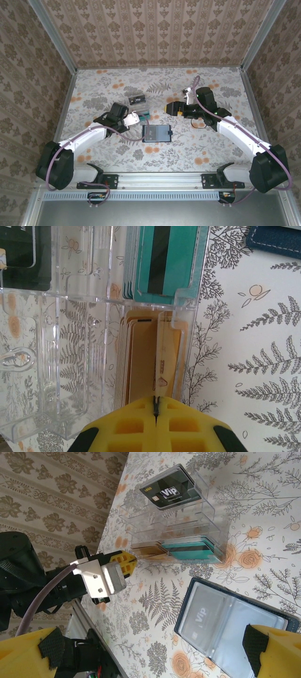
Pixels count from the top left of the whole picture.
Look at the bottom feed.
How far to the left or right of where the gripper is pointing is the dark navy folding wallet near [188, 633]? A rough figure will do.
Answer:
right 6 centimetres
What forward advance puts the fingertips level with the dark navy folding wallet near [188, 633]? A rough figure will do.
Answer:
15 centimetres
